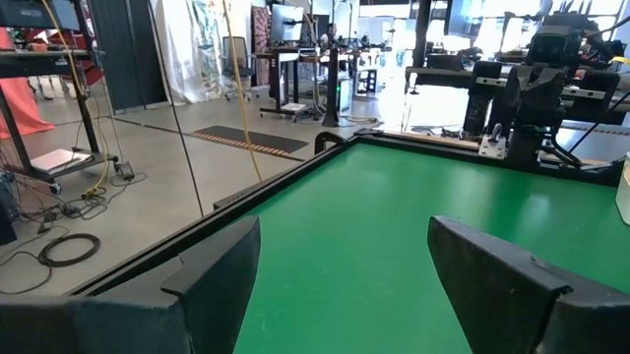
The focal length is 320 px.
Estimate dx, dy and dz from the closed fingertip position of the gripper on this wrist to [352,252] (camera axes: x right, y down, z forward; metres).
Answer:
(0.033, 0.069, 0.283)

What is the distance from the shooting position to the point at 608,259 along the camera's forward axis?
1.253ft

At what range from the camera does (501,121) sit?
73.3 cm

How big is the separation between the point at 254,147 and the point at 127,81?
2.586 metres

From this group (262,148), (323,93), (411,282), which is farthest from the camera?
(323,93)

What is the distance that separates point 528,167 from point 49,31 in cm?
314.1

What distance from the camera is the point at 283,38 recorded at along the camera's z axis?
425.5 centimetres

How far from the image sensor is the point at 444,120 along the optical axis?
373.8 cm

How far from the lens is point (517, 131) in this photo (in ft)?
2.098

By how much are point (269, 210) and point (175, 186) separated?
7.556 feet

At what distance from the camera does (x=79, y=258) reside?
1.709 metres

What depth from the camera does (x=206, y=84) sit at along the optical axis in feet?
18.043

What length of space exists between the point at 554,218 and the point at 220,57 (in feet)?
19.688

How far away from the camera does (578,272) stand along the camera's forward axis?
35.8 centimetres

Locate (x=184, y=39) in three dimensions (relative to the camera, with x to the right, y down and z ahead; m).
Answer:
(-2.111, -2.232, 5.023)

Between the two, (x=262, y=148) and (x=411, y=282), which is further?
(x=262, y=148)

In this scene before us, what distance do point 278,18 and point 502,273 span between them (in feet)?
15.024

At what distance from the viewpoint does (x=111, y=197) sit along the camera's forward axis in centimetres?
236.2

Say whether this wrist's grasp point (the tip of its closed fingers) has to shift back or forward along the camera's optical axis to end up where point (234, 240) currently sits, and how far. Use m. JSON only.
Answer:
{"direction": "back", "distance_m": 0.026}

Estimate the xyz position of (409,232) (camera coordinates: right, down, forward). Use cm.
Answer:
(12.4, 7.1, 43.4)

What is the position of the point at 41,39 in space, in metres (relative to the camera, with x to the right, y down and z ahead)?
(-2.035, -1.039, 2.332)

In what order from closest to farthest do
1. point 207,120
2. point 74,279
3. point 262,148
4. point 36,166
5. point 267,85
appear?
point 74,279 < point 36,166 < point 262,148 < point 207,120 < point 267,85

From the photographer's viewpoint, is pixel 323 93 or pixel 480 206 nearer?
pixel 480 206

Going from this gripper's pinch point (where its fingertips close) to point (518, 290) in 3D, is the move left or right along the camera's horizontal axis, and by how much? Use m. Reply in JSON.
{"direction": "right", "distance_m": 0.033}

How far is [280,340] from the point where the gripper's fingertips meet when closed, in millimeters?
209

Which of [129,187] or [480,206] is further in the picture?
[129,187]

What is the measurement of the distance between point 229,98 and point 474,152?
5.556 meters
